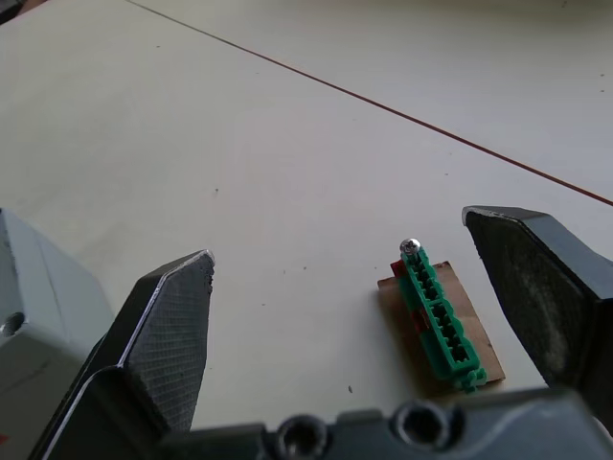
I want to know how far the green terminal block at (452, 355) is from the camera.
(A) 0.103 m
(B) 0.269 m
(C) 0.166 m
A
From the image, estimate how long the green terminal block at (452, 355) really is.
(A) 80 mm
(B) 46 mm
B
